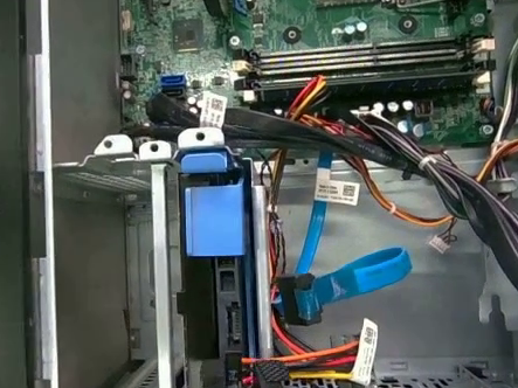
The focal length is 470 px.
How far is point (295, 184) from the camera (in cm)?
32.0
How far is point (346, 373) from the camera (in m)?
0.177
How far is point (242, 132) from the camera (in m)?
0.243
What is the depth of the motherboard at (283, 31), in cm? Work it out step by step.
Physical span ≈ 24.3 cm
Edge pixels: (122, 31), (489, 31)
Span in the image = 489 − 122 = 367 px
Distance = focal length × physical span / span in the image = 470 × 24.3 / 367 = 31.1 cm
